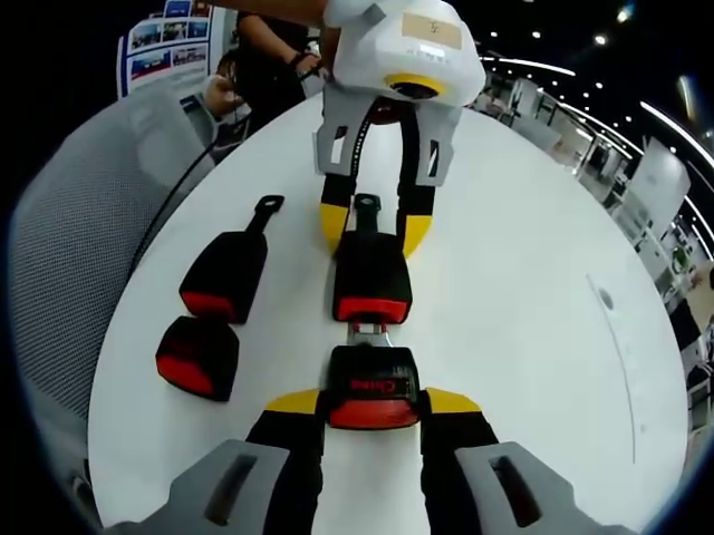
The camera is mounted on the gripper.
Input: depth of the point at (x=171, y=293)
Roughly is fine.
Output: 0.16 m
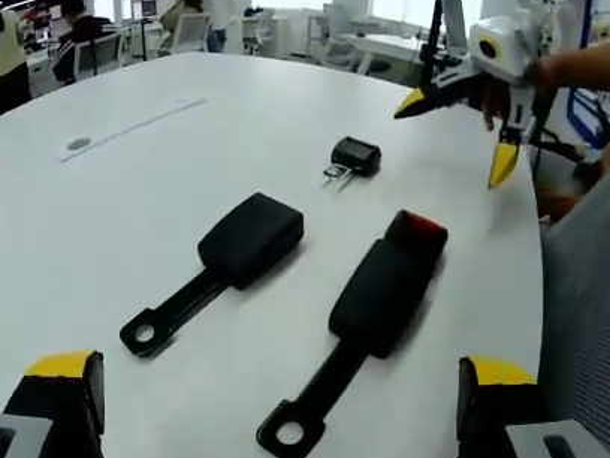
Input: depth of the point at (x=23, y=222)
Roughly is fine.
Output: 0.24 m
